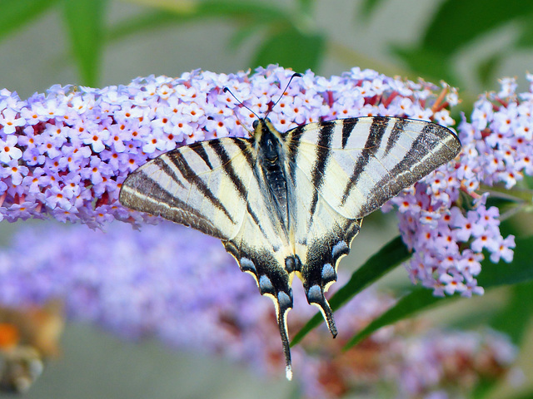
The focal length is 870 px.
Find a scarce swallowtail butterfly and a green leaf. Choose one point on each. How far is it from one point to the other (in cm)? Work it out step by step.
Scarce swallowtail butterfly: pixel (290, 194), depth ≈ 18.9 cm
Green leaf: pixel (361, 279), depth ≈ 18.4 cm
Gap in the image plane ≈ 2.4 cm
Depth gap = 18.9 - 18.4 = 0.5 cm
Distance = √(gap in the image plane² + depth gap²) = √(2.4² + 0.5²) = 2.5 cm
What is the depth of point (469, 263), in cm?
18.4
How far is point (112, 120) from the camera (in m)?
0.178
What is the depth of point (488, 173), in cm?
18.3
